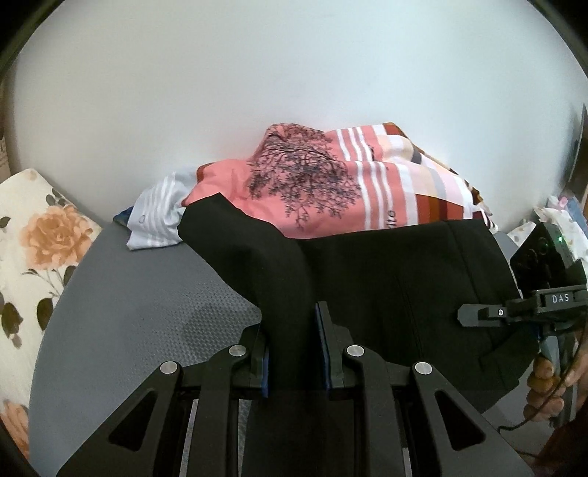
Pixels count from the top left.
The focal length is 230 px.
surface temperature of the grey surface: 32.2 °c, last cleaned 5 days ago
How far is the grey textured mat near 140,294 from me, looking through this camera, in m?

0.257 metres.

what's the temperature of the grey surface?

the grey surface is at 32.2 °c.

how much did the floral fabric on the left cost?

i can't tell what it cost from the photo.

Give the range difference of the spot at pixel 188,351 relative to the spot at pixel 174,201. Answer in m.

-0.113 metres.

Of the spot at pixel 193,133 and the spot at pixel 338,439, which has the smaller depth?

The spot at pixel 338,439.

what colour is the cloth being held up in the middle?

black

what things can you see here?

there's a dark cloth, a pile of folded fabrics, a floral fabric, a grey surface, a wall, gripper jaws, and a hand holding a black device.

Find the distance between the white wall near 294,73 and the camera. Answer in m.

0.329 metres.

